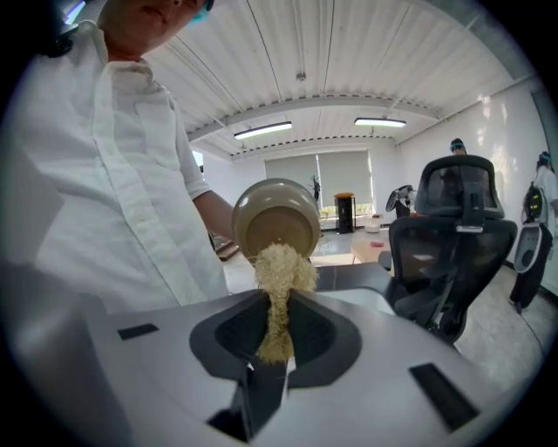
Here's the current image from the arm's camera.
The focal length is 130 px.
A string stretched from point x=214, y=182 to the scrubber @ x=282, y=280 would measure 4.82 metres.
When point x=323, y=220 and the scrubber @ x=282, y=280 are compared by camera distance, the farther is point x=323, y=220.
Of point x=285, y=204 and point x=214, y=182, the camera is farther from point x=214, y=182.
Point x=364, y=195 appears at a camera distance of 3.57 metres.
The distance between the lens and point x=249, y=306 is 0.07 metres.
